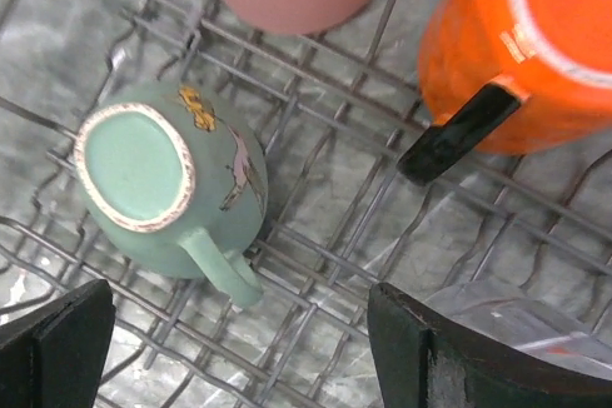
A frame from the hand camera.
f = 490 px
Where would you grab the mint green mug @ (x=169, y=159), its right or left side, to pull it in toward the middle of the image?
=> right
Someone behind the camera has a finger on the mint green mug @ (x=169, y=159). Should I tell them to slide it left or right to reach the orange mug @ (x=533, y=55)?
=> right
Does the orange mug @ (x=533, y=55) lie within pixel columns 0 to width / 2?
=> no
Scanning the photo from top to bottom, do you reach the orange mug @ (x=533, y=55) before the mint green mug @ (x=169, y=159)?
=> yes
